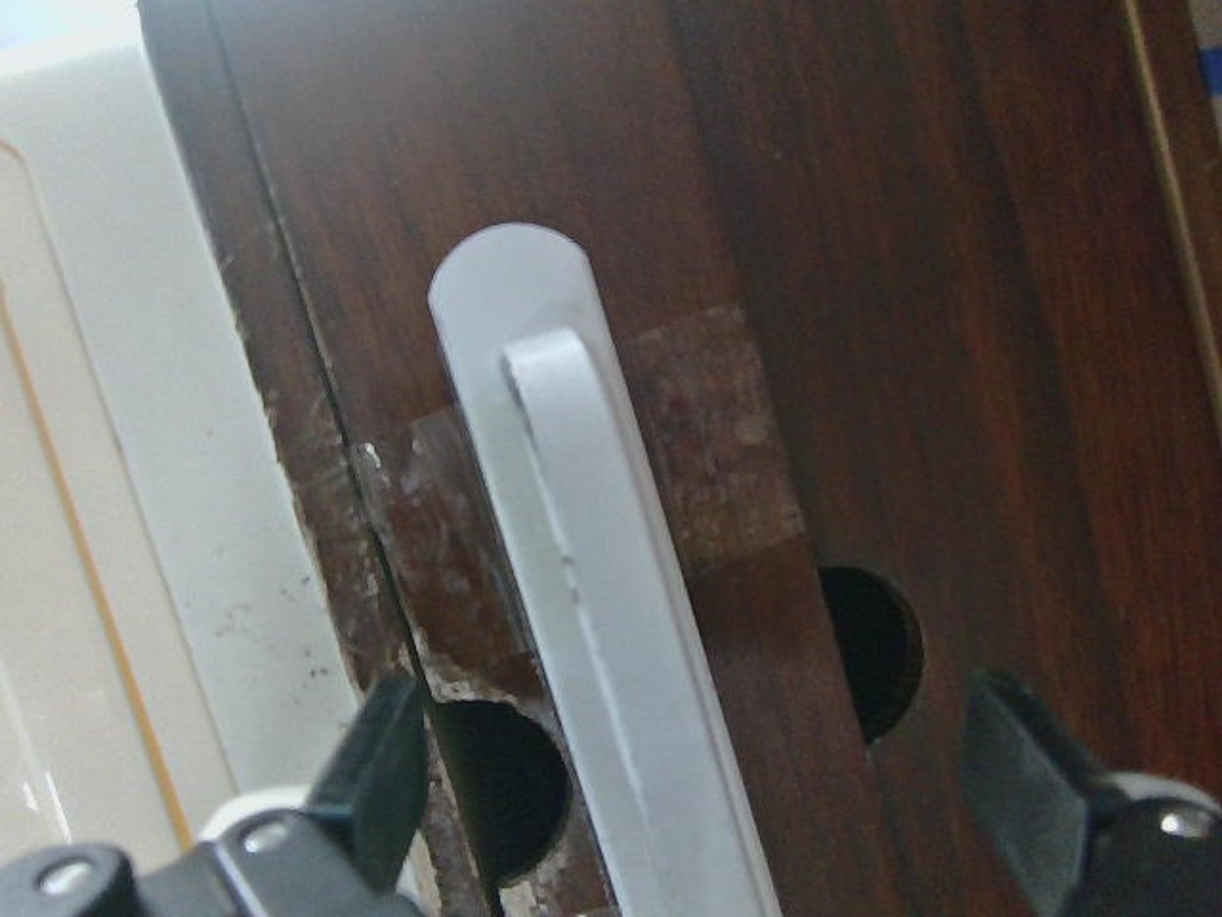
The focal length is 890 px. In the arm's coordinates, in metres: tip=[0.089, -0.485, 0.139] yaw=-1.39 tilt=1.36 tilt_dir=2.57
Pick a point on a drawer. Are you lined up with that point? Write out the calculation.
Drawer: at (898, 287)
Where the gripper would land if lowered straight down: (690, 672)
Error right in the image ≈ -0.059 m (measured parallel to the ground, though from here the point appears right of the landing spot)
Error up in the image ≈ 0.015 m
Image right, in the arm's axes = (cos(yaw), sin(yaw)) = (cos(-1.39), sin(-1.39)) = (0.180, -0.984)
Image up, in the arm's axes = (-sin(yaw), cos(yaw)) = (0.984, 0.180)
Move = error right × image right + error up × image up = -0.059 × (0.180, -0.984) + 0.015 × (0.984, 0.180) = (0.004, 0.061) m
New position = tip + move = (0.089, -0.485) + (0.004, 0.061) = (0.093, -0.424) m
Distance to move = √(0.004² + 0.061²) = 0.061 m
Lined up (within 0.02 m)? 0.061 ≥ 0.02, so no
